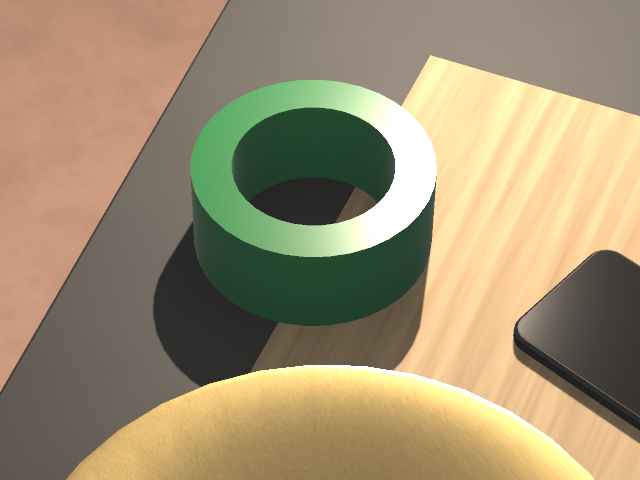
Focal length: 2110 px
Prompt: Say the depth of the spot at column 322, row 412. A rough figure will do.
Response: That's 0.9 m.

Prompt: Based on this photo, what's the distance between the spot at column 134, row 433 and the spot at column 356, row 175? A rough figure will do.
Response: Somewhere around 0.2 m.

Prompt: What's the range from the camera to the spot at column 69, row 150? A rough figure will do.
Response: It's roughly 2.0 m from the lens.

